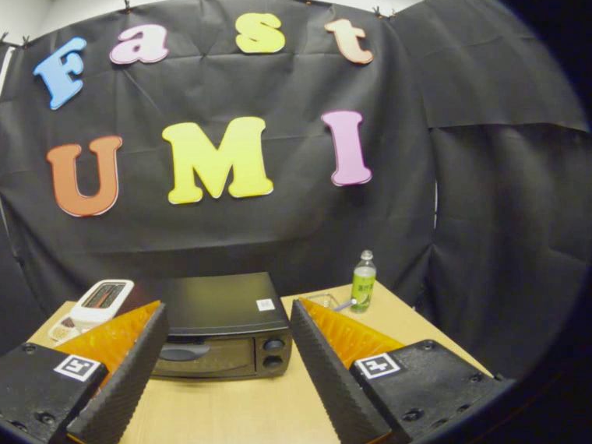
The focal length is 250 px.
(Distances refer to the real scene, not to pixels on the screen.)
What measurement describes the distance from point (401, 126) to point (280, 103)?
1.641 feet

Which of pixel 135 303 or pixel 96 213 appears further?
pixel 96 213

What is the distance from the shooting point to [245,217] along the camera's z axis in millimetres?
822

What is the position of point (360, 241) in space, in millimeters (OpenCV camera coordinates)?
(254, 89, 955)

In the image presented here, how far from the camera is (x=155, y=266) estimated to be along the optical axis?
0.750 metres

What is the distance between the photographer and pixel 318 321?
124 millimetres

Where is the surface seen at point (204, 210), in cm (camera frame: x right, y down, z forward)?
(-29.7, -4.1, 78.0)

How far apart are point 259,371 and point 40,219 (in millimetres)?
947

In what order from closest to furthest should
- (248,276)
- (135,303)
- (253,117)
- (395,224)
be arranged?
(135,303) < (248,276) < (253,117) < (395,224)

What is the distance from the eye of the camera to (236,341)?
373 mm

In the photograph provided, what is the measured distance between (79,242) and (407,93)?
4.814 ft

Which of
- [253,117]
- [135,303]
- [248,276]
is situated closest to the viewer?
[135,303]

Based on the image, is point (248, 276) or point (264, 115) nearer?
point (248, 276)

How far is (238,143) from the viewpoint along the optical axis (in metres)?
0.783

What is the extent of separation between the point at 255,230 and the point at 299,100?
1.823 feet

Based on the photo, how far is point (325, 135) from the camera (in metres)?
0.845

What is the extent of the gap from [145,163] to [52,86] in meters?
0.629

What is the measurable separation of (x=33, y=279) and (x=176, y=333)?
90.0cm

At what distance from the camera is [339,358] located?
8.7 cm

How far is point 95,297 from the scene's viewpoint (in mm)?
434

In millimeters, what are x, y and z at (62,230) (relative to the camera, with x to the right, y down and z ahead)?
(-822, 58, 610)

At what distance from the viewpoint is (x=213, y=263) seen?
0.810 m
